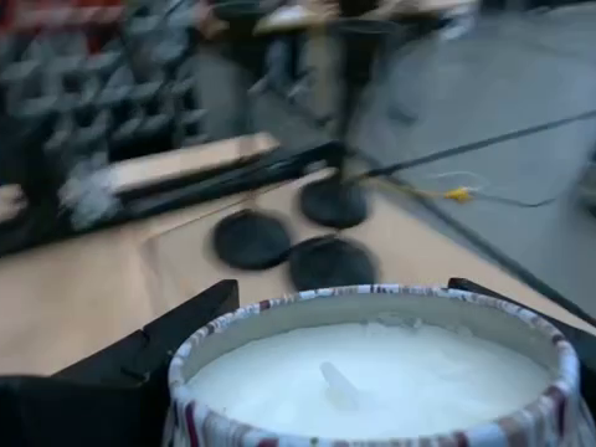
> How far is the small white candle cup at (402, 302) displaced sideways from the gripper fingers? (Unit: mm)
12 mm to the right
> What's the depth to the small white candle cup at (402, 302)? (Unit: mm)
approx. 88 mm
